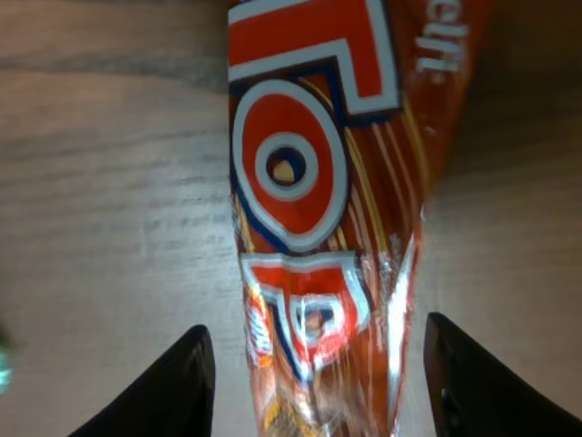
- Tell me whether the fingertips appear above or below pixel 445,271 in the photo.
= below
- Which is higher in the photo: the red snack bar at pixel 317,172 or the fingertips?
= the red snack bar at pixel 317,172
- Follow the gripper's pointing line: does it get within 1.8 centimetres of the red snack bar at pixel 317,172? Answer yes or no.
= no
